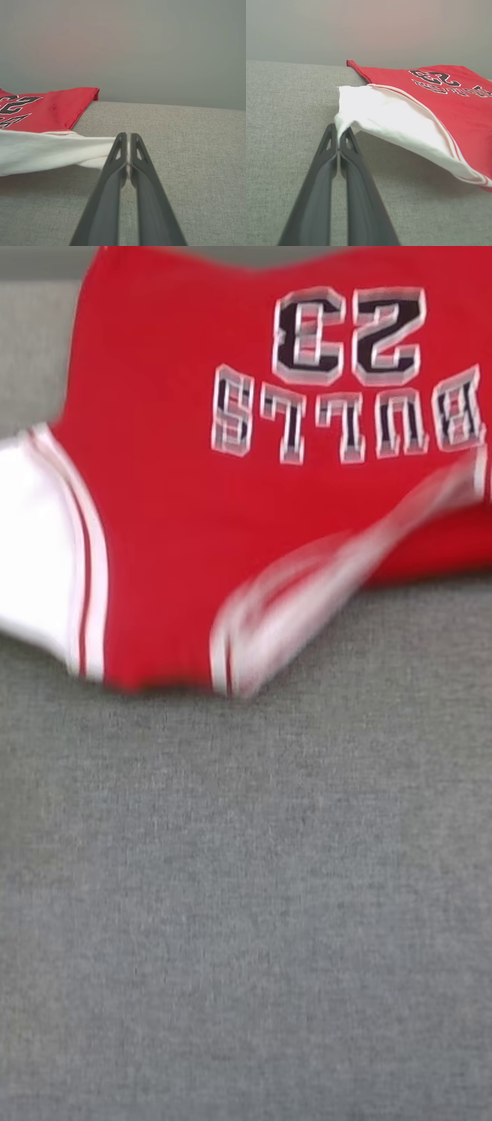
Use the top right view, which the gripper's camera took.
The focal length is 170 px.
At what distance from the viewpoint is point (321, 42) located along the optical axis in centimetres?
47.8

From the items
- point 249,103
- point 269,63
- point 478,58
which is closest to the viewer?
point 249,103

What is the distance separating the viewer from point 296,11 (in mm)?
400

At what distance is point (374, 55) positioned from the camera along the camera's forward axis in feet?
1.80

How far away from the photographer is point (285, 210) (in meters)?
0.13

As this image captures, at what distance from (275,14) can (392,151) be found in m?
0.46

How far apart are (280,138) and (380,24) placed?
0.45 m

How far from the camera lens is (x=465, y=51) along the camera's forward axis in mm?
603

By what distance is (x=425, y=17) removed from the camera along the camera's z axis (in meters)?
0.49

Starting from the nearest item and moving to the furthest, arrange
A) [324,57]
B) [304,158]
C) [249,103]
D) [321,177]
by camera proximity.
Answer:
[321,177]
[304,158]
[249,103]
[324,57]

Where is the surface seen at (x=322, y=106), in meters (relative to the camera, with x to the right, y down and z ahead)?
(-0.061, -0.022, 0.215)

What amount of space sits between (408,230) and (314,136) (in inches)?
4.81

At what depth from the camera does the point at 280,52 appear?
47.2 centimetres

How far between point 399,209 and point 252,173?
0.450 feet

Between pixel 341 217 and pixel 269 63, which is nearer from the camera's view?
pixel 341 217

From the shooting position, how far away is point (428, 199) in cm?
17.6

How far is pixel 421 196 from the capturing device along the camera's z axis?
0.575 feet

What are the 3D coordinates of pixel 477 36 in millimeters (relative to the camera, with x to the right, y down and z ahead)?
(330, -266, 571)

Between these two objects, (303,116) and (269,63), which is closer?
(303,116)

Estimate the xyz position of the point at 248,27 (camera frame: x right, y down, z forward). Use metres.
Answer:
(-0.334, -0.273, 0.397)

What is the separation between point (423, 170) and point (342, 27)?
0.44 metres

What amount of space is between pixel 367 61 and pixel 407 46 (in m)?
0.13

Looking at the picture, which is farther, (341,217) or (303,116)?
(303,116)
